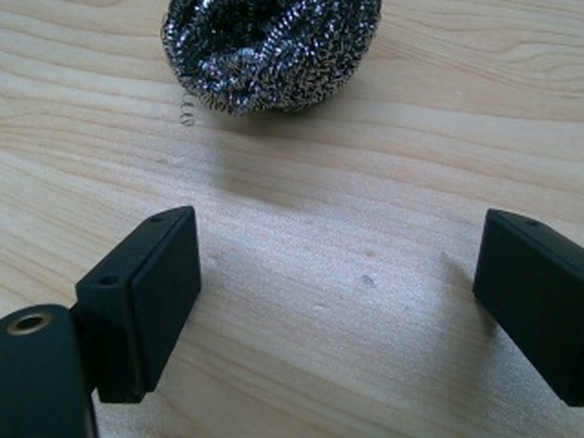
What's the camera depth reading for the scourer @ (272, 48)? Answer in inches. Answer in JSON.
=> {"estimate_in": 3.6}
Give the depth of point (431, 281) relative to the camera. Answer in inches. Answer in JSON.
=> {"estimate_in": 4.2}
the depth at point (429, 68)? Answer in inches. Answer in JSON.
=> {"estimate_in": 5.6}
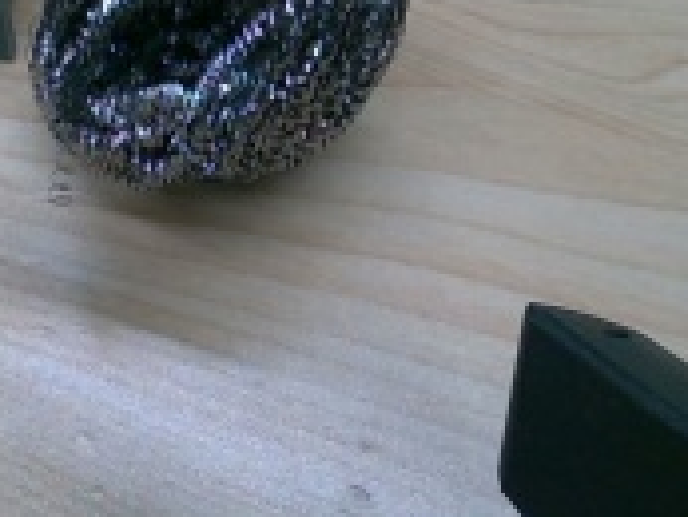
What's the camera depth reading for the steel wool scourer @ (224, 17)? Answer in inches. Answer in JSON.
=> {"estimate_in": 4.7}
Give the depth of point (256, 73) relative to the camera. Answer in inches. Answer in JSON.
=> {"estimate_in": 4.7}
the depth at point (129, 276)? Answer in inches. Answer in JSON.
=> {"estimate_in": 5.7}
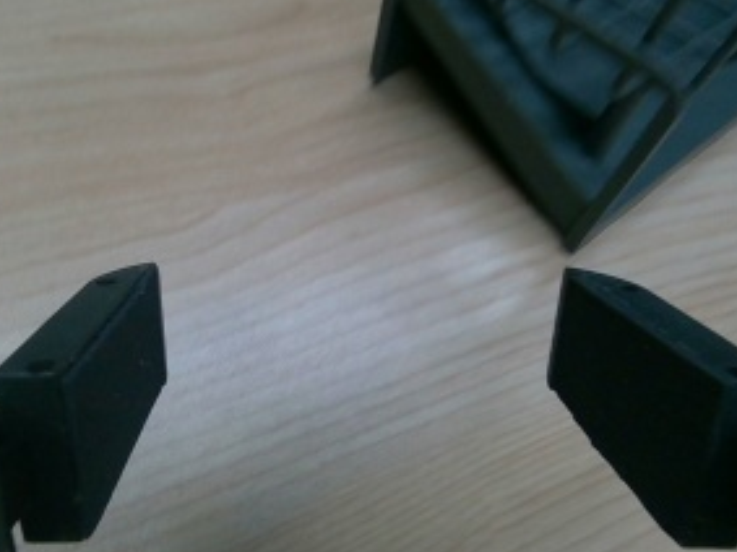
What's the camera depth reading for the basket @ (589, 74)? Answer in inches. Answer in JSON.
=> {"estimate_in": 6.8}
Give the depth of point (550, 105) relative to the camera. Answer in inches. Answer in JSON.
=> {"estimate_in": 6.8}
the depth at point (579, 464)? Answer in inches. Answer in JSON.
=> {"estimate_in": 5.8}
